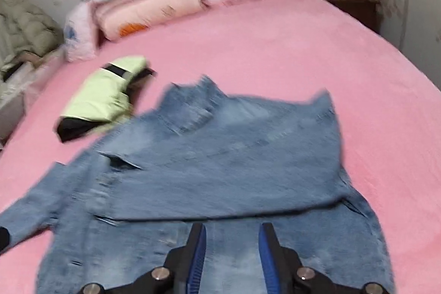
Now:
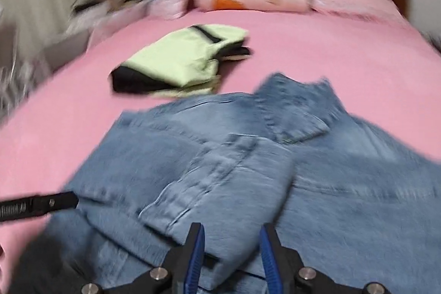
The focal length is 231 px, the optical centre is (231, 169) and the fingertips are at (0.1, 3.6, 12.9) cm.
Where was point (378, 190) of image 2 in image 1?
[251, 142]
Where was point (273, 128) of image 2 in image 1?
[172, 127]
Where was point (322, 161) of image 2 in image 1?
[207, 137]
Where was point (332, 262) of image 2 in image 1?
[218, 197]
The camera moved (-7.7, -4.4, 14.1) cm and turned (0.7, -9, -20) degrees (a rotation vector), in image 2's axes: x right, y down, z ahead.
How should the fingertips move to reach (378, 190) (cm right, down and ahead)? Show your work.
Match in image 1: (251, 142)
Lens distortion: too large to triangulate
Depth ≈ 24.9 cm
Right of the camera ≈ 18.6 cm
Down from the camera ≈ 2.7 cm
Offset = (right, down, depth) − fingertips = (18.6, 2.7, 24.9) − (0.1, 3.6, 12.9) = (18.5, -0.9, 12.0) cm
Is that point where the fingertips would close? no
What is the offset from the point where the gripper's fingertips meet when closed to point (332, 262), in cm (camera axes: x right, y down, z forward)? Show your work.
Match in image 1: (218, 197)
Lens distortion: too large to triangulate
Depth ≈ 19.5 cm
Right of the camera ≈ 9.7 cm
Down from the camera ≈ 9.0 cm
Offset = (right, down, depth) − fingertips = (9.7, 9.0, 19.5) − (0.1, 3.6, 12.9) = (9.6, 5.4, 6.6) cm
Is that point where the fingertips would close? no
